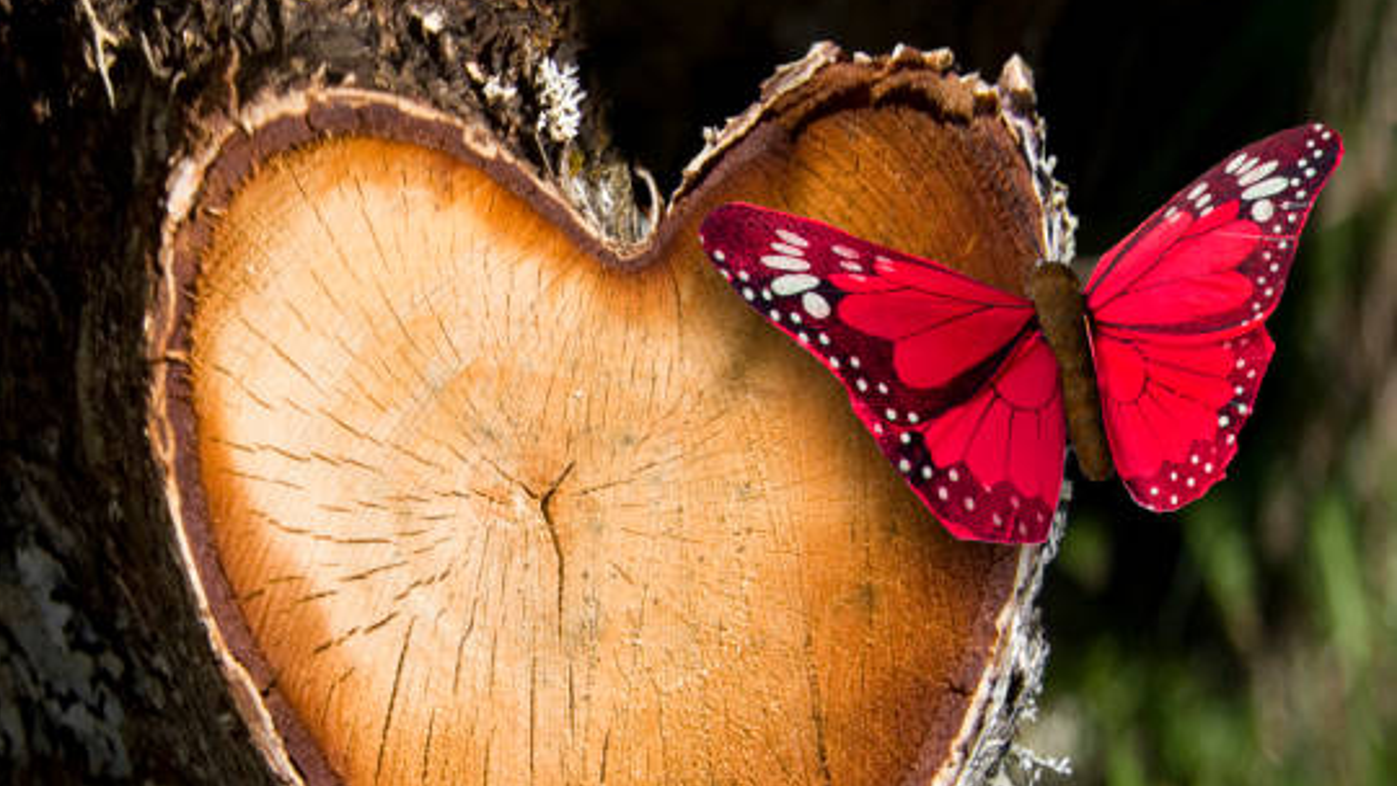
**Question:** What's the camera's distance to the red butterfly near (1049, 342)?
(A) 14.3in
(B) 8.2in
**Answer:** A

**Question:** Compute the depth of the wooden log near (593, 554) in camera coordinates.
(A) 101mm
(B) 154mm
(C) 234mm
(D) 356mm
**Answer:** D

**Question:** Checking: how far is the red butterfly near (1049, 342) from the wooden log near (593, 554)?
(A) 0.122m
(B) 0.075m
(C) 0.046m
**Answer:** B

